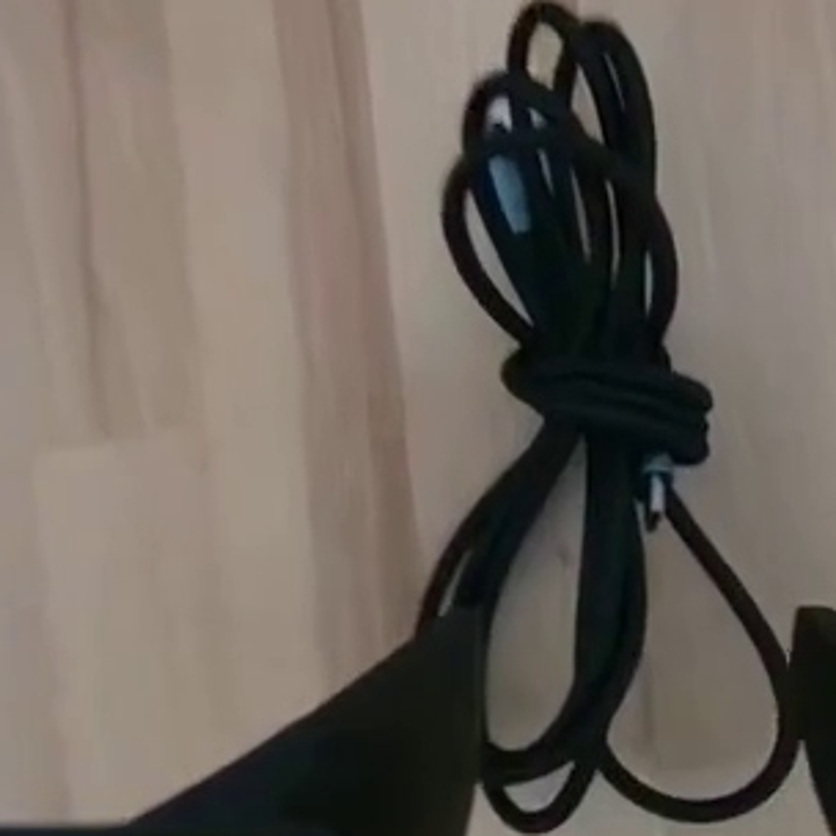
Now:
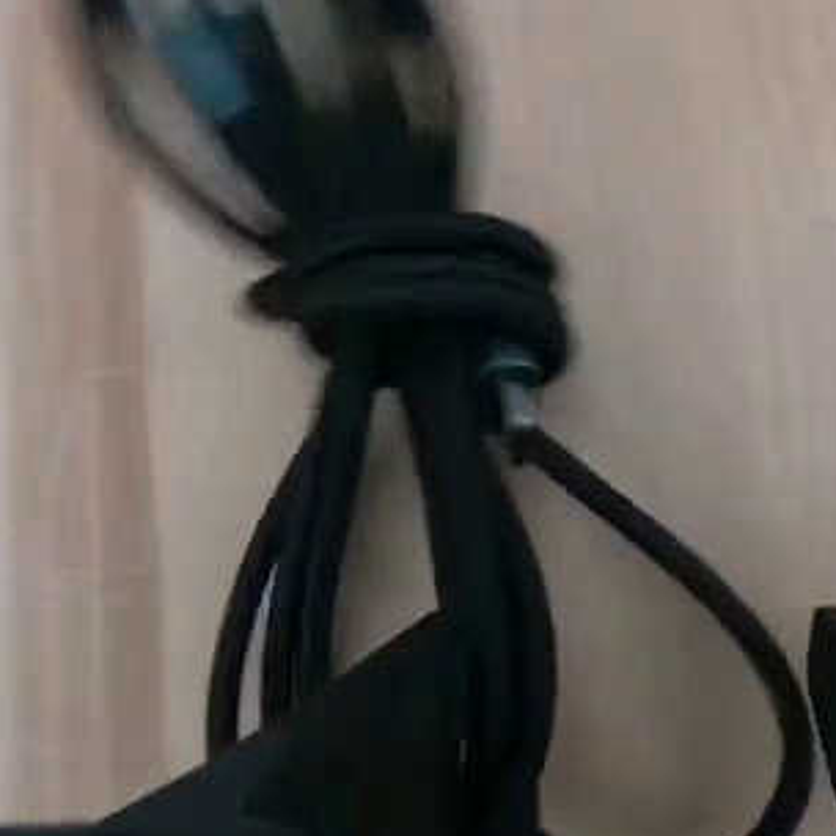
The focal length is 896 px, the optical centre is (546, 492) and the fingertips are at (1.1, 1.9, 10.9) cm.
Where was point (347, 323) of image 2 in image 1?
[562, 421]
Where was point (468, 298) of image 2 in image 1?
[647, 428]
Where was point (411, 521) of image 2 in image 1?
[577, 535]
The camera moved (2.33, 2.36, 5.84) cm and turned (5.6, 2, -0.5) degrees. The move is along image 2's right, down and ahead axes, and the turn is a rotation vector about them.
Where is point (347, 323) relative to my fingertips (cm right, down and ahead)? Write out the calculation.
Same point in image 1: (562, 421)
Lens distortion: small
Without the rotation = (562, 421) rotated by (-5.6, -2, 0.5) degrees = (531, 509)
Shift in y = 509 - 323 = 186 px
Pixels from centre = 509 - 492 = 17 px
Depth = (focal length × move down - pixels from centre × move ahead) / shift = (896 × 2.36 - 17 × 5.84) / 186 = (2114.56 - 99.28) / 186 = 2015.28 / 186 = 10.8 cm
Right of the camera = (x - centre x) × depth / focal length = (347 - 546) × 10.8 / 896 = -2.4 cm
Down from the camera = (y - centre y) × depth / focal length = (323 - 492) × 10.8 / 896 = -2.0 cm
From the fingertips = (right, down, depth) - fingertips = (-2.4, -2.0, 10.8) - (1.1, 1.9, 10.9) = (-3.5, -3.9, -0.1) cm
Would closing now pinch that exact spot? no
